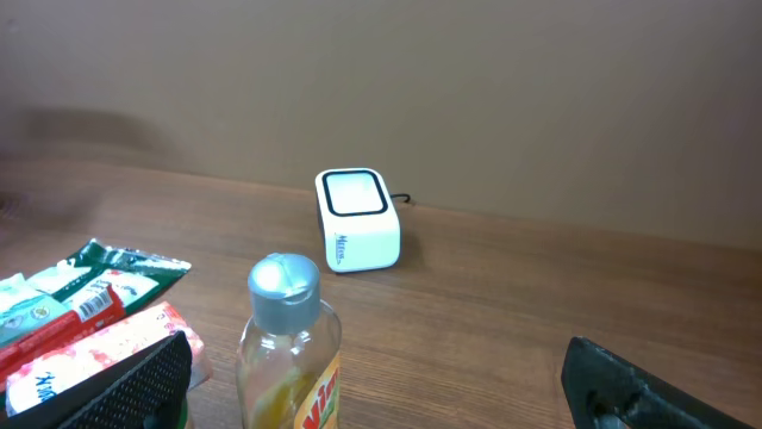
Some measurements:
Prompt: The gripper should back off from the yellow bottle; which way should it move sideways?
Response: right

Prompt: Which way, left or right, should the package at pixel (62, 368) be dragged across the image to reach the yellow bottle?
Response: right

